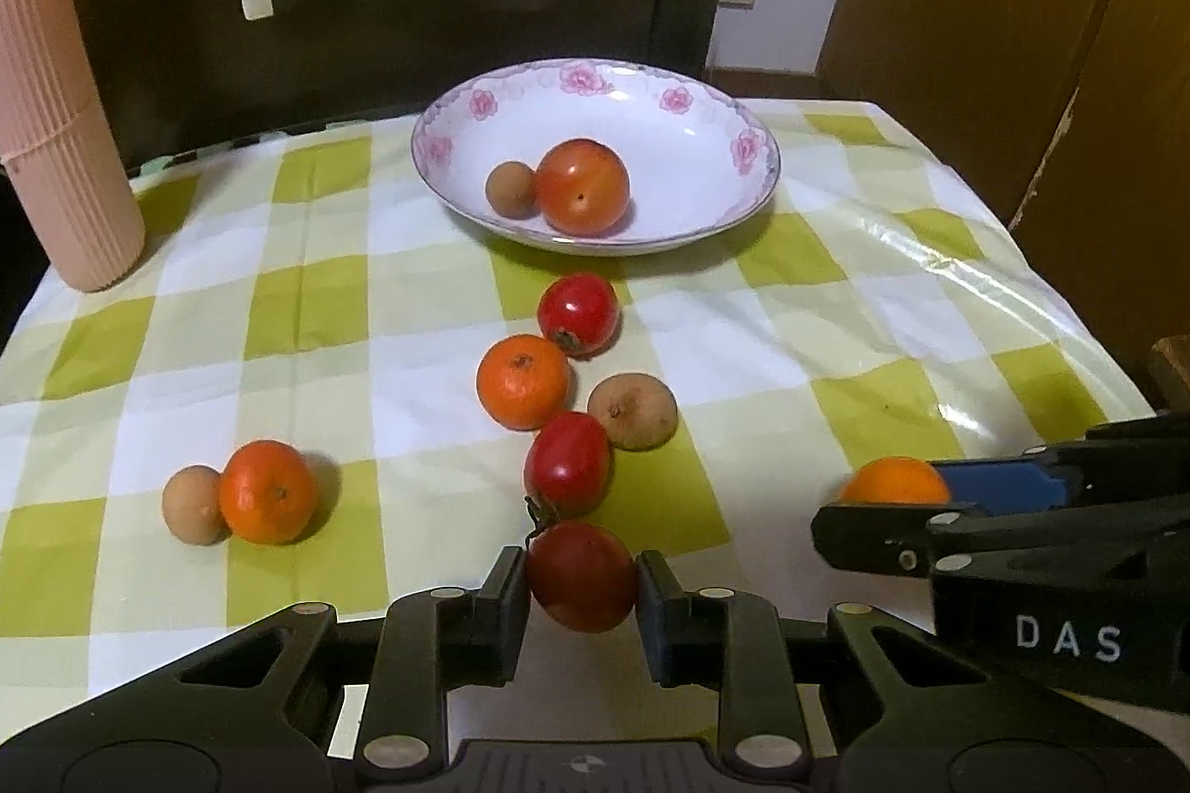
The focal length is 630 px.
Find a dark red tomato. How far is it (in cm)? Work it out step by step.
Pixel: (580, 573)
Opposite edges: (545, 531), (621, 622)
Apparent size = √((621 - 545)² + (622 - 531)²) = 119 px
True size ≈ 2.9 cm
Depth = focal length × true size / apparent size = 630 × 2.9 / 119 = 15.4 cm
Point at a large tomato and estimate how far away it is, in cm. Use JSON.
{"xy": [584, 185], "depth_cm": 26.1}
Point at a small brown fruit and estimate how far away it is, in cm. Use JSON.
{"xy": [510, 189], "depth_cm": 27.2}
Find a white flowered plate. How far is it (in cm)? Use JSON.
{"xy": [698, 111], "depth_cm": 33.5}
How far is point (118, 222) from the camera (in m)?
0.245
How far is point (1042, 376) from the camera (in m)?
0.261
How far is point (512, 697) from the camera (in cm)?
17.2
